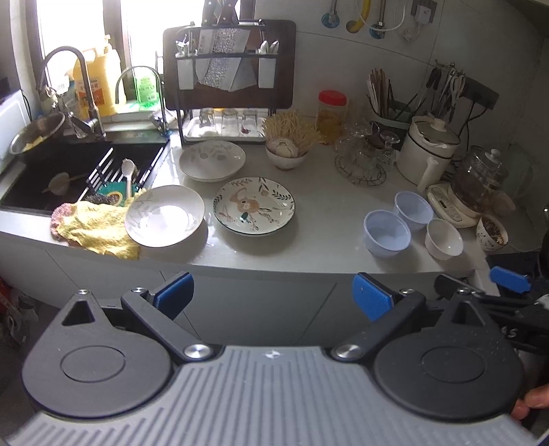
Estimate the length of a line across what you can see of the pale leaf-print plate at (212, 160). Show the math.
Actual span ≈ 18.3 cm
Opposite edges: (178, 161), (245, 161)
Span in the image = 245 - 178 = 67 px
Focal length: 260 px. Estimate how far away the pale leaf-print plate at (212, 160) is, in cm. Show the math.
Depth = focal length × actual span / span in the image = 260 × 18.3 / 67 = 71.0 cm
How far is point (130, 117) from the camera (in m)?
0.856
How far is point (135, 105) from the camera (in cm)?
87.1
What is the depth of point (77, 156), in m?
0.811
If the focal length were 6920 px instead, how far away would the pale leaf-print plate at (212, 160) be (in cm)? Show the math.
Depth = focal length × actual span / span in the image = 6920 × 18.3 / 67 = 1890.1 cm
